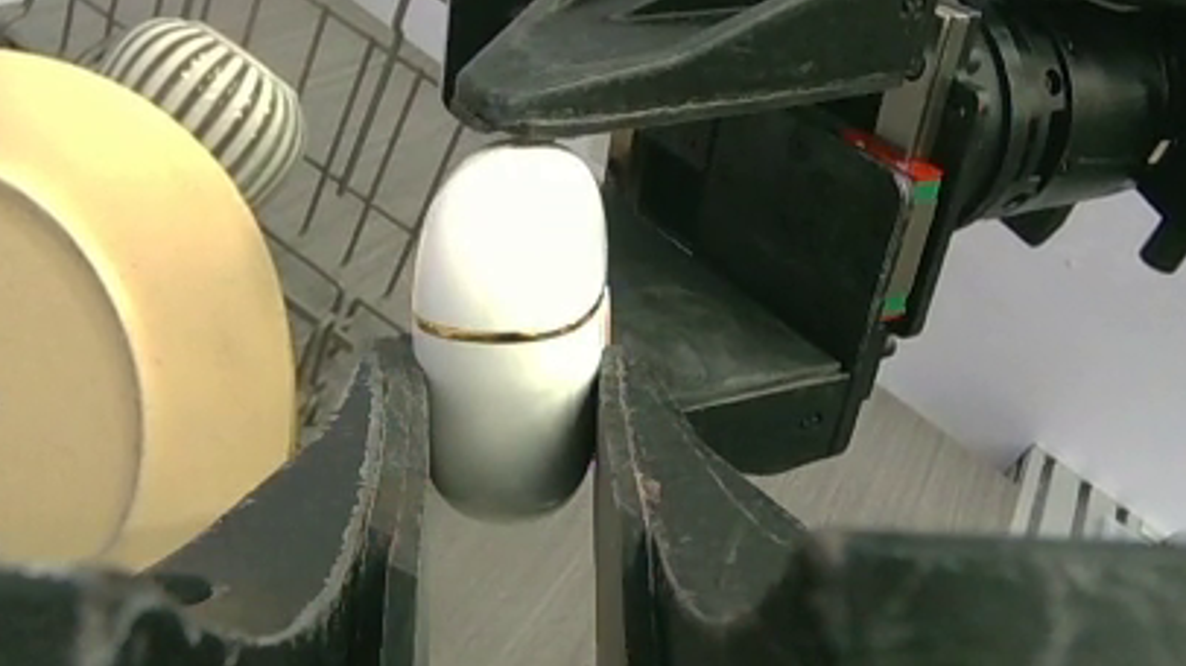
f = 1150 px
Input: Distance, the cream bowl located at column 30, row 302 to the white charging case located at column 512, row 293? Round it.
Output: It's about 24 centimeters.
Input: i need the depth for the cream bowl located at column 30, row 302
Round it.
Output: The camera is 32 centimeters from the cream bowl located at column 30, row 302.
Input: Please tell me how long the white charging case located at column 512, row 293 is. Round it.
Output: It's about 4 centimeters long.
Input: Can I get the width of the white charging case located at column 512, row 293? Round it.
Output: Looks like 2 centimeters.
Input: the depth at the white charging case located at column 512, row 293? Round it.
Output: Maybe 13 centimeters.
